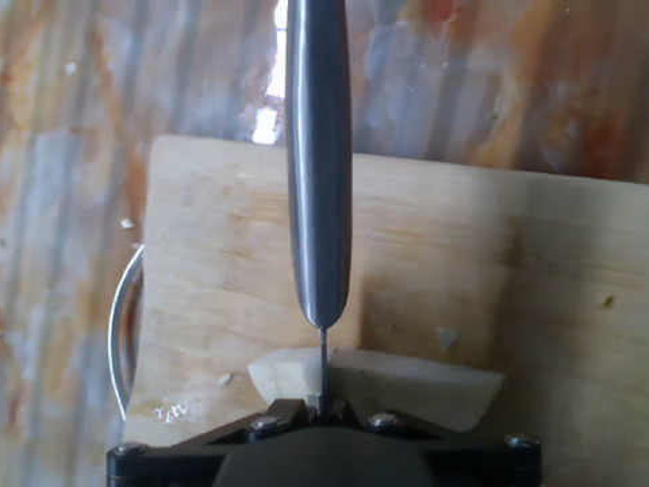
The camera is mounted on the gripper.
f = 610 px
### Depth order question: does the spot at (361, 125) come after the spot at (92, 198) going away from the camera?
no

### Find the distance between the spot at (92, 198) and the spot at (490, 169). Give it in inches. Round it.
approx 10 inches

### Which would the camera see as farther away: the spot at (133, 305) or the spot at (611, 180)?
The spot at (133, 305).

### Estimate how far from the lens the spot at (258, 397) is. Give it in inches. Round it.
Maybe 12 inches.

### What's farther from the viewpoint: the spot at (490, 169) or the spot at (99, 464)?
The farther one is the spot at (99, 464).

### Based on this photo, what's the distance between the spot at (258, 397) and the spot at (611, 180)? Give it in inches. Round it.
~8 inches

